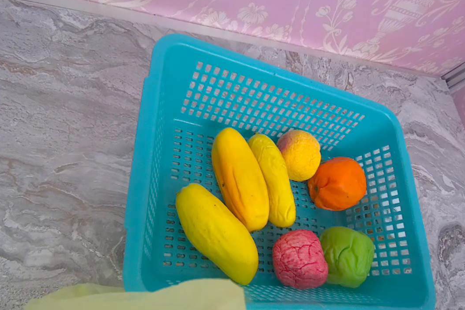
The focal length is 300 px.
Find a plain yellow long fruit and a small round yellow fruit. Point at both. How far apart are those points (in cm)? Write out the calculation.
Plain yellow long fruit: pixel (265, 150), depth ≈ 39.0 cm
Small round yellow fruit: pixel (297, 145), depth ≈ 40.2 cm
Offset in the image plane ≈ 4.6 cm
Depth offset = 40.2 − 39.0 = 1.2 cm
Straight-line distance = √(offset in the image plane² + depth offset²) = √(4.6² + 1.2²) = 4.8 cm
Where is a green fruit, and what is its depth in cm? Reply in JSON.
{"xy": [347, 246], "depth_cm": 37.3}
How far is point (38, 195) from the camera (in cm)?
31.3
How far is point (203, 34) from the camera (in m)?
0.472
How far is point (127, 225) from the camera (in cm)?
23.6
